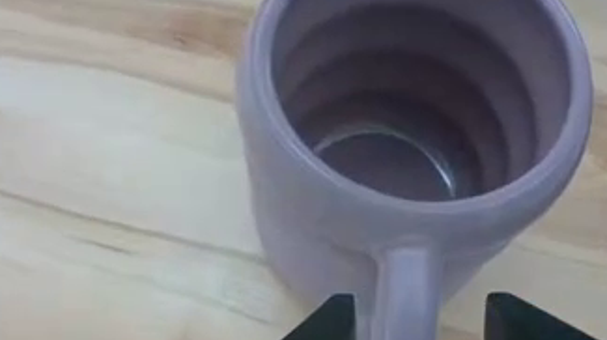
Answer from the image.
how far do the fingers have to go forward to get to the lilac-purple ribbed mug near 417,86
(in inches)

roughly 4.3in

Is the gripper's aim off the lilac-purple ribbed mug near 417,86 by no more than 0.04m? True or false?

true

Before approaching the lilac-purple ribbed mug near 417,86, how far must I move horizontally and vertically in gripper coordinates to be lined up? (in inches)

right: 0.3in, up: 0.9in

